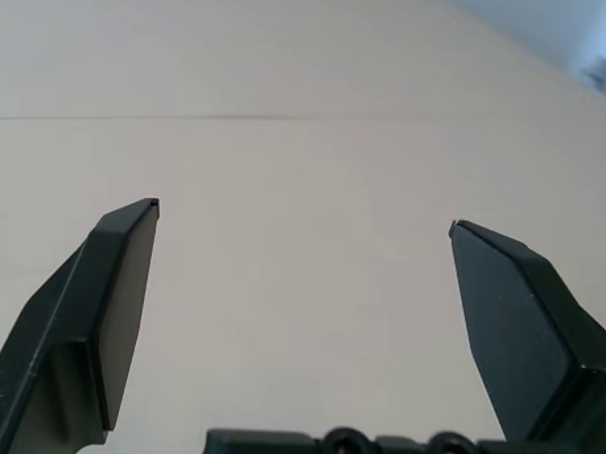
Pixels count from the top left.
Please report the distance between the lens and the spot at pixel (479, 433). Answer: It's 273 millimetres away.
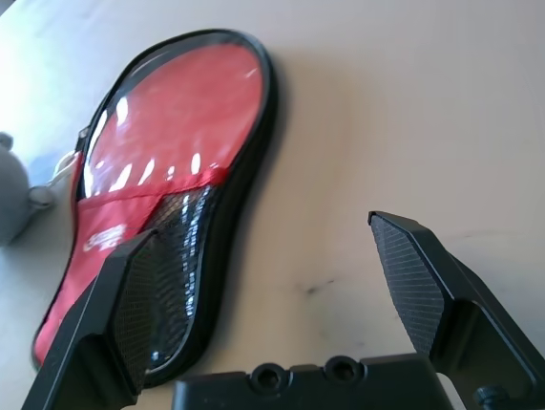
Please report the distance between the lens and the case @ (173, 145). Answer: It's 262 millimetres away.
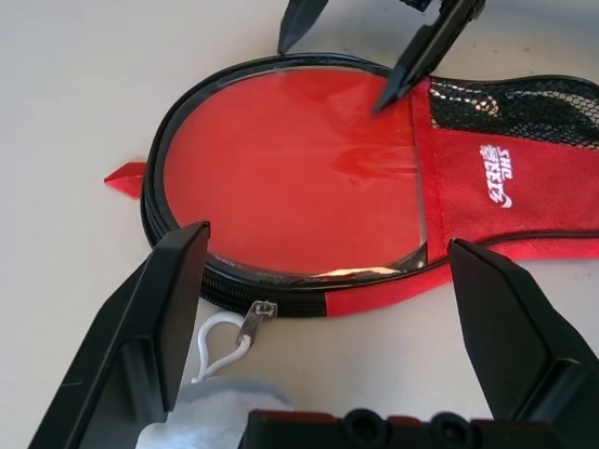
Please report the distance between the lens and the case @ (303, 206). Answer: It's 232 millimetres away.
